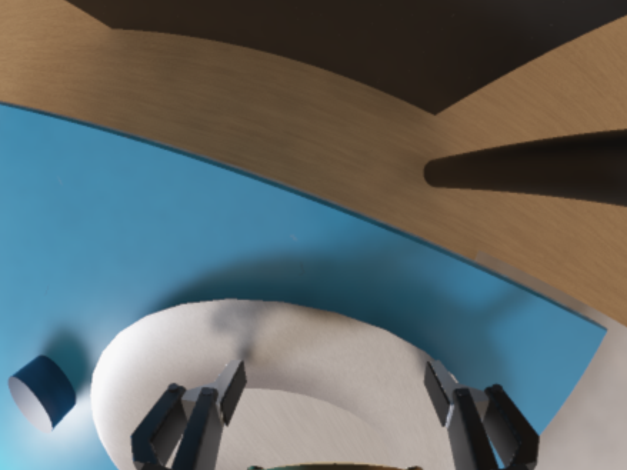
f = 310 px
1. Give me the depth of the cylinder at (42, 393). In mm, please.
128 mm.
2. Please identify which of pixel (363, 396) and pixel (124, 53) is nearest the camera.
Pixel (363, 396).
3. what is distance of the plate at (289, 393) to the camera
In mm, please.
141 mm.
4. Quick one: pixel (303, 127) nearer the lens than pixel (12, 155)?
No.
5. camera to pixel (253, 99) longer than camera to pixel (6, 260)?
Yes.
